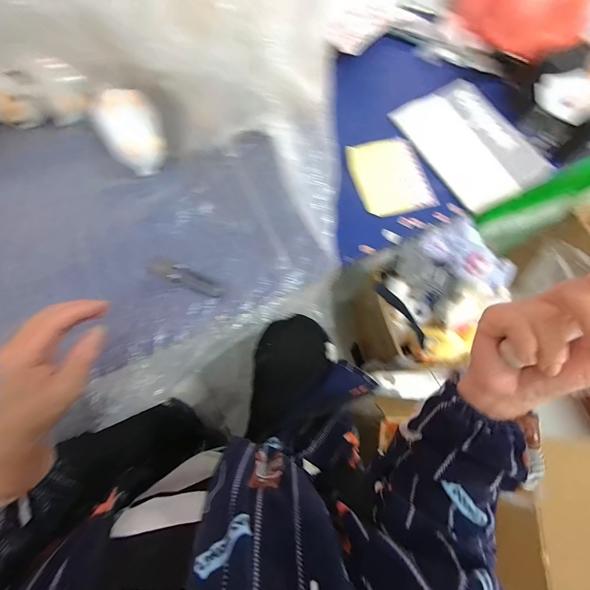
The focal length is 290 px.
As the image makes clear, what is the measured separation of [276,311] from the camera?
14.56 inches

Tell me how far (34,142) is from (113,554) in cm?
50.7

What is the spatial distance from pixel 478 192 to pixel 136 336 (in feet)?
1.66

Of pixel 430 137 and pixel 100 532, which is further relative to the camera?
pixel 430 137

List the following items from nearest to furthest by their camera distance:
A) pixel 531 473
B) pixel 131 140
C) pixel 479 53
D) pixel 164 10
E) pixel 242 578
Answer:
pixel 242 578 < pixel 531 473 < pixel 164 10 < pixel 131 140 < pixel 479 53

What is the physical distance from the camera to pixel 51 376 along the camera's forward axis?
0.25 meters

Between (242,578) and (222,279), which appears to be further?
(222,279)

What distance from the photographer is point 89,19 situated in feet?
1.08

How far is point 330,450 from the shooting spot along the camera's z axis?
0.41 meters

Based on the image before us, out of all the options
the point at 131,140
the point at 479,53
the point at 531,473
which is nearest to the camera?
the point at 531,473

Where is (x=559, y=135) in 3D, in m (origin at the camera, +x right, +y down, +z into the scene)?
(0.401, -0.241, 0.446)

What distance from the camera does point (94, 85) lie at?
376mm

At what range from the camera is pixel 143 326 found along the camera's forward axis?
0.34 metres

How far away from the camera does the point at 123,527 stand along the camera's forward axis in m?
0.25

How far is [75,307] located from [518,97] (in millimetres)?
688

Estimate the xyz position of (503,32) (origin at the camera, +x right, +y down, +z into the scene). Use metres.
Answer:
(0.341, -0.427, 0.484)

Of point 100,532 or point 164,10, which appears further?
point 164,10

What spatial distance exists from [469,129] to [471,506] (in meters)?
0.50

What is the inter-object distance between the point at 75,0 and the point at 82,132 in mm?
153

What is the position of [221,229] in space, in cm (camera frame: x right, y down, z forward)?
(-9.8, -8.7, 39.5)

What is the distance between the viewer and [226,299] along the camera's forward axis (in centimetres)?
36.4

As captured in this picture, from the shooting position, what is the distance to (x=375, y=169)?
0.44 m

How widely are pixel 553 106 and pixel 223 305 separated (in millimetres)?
570
